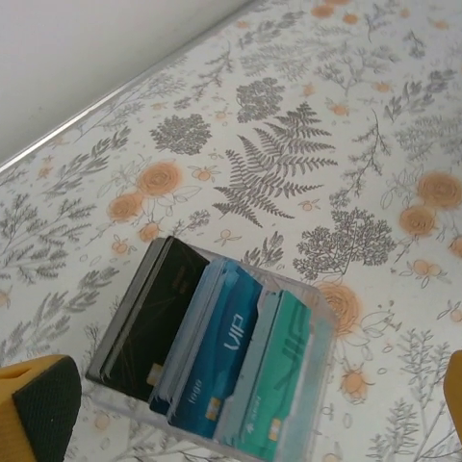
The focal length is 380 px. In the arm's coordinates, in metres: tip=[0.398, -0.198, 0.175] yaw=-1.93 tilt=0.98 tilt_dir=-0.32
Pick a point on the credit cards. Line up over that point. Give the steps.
Credit cards: pixel (229, 361)
Going straight down, the gripper lands at: (278, 418)
Error right in the picture ≈ -0.026 m
Error up in the picture ≈ 0.031 m
Picture right, in the arm's axes = (cos(yaw), sin(yaw)) = (cos(-1.93), sin(-1.93)) = (-0.352, -0.936)
Picture up, in the arm's axes = (-sin(yaw), cos(yaw)) = (0.936, -0.352)
Move = error right · picture right + error up · picture up = -0.026 · (-0.352, -0.936) + 0.031 · (0.936, -0.352) = (0.038, 0.013) m
Goal = tip + move = (0.398, -0.198) + (0.038, 0.013) = (0.436, -0.185) m
Length of the move = √(0.038² + 0.013²) = 0.040 m
Lined up before moving (within 0.02 m)? 0.040 ≥ 0.02, so no
